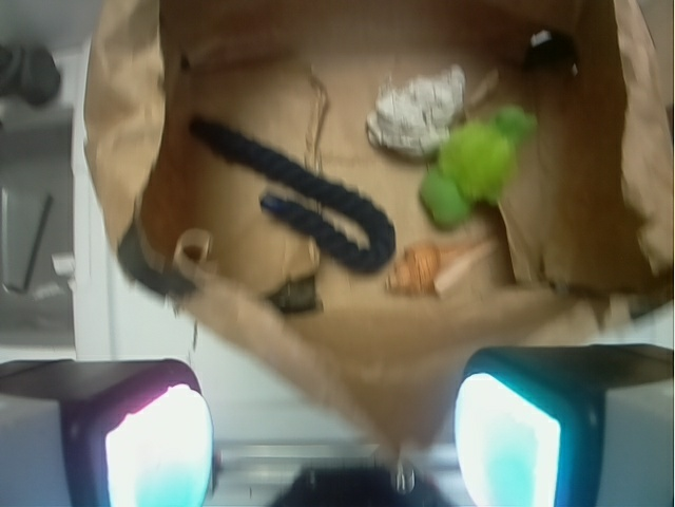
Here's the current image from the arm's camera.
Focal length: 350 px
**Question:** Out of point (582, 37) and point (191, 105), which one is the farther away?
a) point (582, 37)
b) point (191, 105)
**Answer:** b

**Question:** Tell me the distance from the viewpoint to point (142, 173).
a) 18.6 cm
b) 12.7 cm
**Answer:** b

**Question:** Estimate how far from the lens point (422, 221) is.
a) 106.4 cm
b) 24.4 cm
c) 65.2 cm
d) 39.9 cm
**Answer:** b

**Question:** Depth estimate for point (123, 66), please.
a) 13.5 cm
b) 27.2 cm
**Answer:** a

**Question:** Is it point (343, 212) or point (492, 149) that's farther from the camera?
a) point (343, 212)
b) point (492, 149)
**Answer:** a

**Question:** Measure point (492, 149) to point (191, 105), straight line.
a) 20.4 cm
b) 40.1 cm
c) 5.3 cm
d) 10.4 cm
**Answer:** a

